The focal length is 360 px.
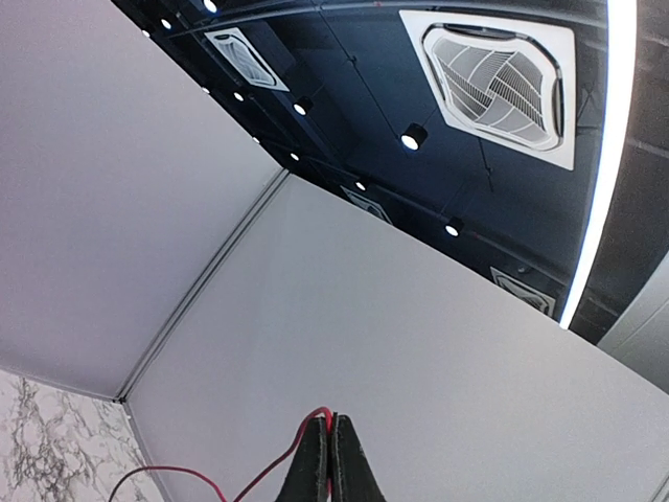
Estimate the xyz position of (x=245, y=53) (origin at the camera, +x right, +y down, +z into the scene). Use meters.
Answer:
(-0.875, -2.105, 3.463)

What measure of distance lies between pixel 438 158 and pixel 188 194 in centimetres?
311.6

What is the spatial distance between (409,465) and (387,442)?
6.3 centimetres

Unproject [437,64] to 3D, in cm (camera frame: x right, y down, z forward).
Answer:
(63.4, -104.5, 180.6)

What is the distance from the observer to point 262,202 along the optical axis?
3.591 ft

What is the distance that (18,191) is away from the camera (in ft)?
2.042

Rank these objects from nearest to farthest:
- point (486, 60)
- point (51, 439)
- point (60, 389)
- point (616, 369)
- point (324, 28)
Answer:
point (616, 369) → point (51, 439) → point (60, 389) → point (486, 60) → point (324, 28)

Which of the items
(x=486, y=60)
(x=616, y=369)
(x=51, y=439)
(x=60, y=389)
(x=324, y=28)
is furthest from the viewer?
(x=324, y=28)

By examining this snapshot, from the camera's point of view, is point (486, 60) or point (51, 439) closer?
point (51, 439)

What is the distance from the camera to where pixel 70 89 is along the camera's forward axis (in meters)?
0.616

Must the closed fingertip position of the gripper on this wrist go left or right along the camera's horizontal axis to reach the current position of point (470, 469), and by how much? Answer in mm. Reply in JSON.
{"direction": "right", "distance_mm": 249}

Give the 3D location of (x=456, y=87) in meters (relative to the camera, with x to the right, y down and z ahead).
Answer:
(0.758, -0.935, 1.866)

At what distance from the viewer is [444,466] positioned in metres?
0.533

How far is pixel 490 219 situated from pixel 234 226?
3138 mm

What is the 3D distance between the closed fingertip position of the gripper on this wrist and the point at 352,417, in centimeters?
63.8

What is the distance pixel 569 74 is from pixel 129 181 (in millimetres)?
1833

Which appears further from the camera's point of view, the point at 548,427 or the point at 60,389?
the point at 60,389

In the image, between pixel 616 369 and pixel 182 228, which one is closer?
pixel 616 369

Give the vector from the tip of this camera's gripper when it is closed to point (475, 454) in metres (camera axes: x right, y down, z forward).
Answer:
(0.257, 0.304, 0.424)

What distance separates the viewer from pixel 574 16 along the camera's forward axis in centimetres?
127.0

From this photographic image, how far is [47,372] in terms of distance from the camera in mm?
827

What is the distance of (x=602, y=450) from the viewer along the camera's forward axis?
40.4 cm

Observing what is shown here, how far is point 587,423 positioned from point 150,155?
1091 mm

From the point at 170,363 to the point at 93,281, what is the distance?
0.343m

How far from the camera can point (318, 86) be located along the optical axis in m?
3.959

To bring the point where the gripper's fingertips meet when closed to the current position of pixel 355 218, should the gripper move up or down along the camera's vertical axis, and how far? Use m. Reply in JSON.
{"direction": "up", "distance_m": 0.127}

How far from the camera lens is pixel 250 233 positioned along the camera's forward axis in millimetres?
1069
